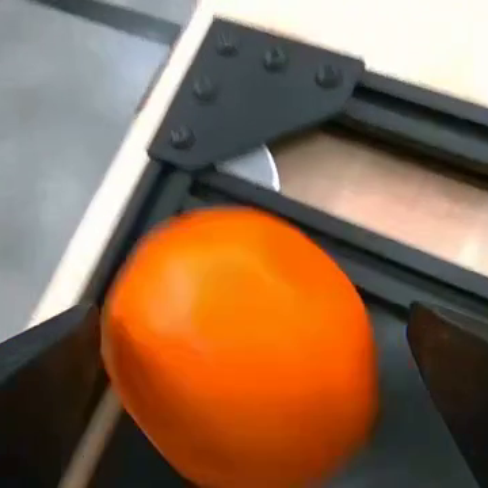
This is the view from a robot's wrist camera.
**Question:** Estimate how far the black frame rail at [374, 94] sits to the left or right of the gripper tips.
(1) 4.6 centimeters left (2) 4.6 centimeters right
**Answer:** 2

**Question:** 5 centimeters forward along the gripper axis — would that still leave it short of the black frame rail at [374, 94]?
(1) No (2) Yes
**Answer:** 2

